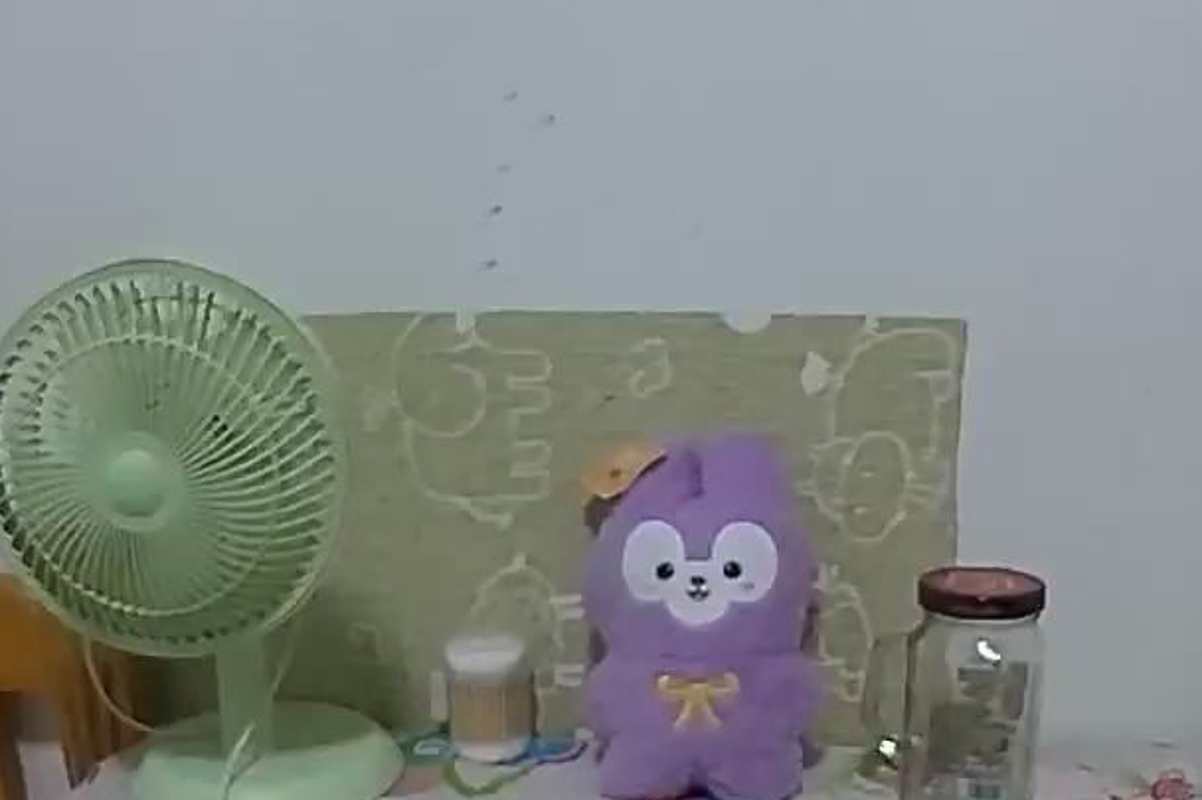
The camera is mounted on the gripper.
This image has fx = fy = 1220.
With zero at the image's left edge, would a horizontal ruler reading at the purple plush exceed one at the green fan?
yes
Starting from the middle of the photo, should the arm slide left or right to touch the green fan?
left
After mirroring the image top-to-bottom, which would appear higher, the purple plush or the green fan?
the purple plush
